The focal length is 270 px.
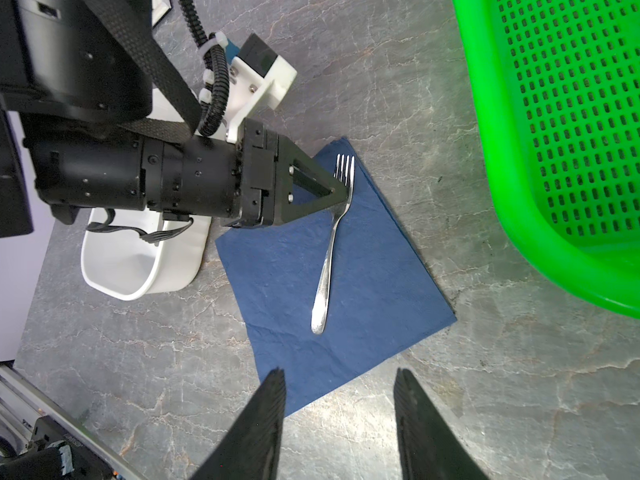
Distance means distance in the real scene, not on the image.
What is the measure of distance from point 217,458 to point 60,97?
171 millimetres

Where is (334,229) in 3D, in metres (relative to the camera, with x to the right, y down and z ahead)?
(0.016, -0.011, 0.275)

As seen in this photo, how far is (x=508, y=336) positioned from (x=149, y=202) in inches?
10.73

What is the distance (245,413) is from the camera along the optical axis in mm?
78

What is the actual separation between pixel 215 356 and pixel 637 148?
41.9 centimetres

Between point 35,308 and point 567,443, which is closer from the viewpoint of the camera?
point 567,443

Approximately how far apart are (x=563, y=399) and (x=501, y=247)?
0.104m

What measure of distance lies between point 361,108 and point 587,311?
10.03 inches

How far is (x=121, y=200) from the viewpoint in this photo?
18.2 centimetres

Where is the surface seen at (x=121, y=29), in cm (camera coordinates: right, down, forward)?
(-9.2, -9.3, 13.0)

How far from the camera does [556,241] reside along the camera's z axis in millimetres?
117

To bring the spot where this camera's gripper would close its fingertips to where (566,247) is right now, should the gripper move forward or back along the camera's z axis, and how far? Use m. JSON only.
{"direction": "forward", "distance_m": 0.020}

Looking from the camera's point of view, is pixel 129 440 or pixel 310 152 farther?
pixel 129 440

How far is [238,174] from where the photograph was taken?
0.200m

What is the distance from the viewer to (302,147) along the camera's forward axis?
31.7cm

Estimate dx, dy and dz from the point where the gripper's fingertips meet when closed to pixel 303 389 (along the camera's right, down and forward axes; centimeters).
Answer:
(-2.0, 8.6, 16.8)

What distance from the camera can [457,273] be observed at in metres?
0.219

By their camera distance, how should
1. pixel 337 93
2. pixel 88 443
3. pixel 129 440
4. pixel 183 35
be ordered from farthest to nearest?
pixel 183 35
pixel 88 443
pixel 129 440
pixel 337 93

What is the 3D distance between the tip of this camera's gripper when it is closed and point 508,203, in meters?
0.113

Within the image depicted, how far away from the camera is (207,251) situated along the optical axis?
36.2 centimetres

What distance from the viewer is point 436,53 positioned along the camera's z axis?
257mm

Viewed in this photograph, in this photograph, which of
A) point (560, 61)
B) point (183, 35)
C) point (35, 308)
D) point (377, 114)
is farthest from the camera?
point (35, 308)

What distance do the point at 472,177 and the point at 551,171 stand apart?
0.054 meters

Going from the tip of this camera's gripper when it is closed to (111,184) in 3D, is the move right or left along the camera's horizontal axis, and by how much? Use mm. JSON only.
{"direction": "left", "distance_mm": 133}

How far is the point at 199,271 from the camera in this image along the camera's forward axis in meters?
0.363

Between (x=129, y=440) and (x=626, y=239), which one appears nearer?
(x=626, y=239)

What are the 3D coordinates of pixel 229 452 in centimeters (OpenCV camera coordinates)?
(-2.1, 4.6, 6.6)
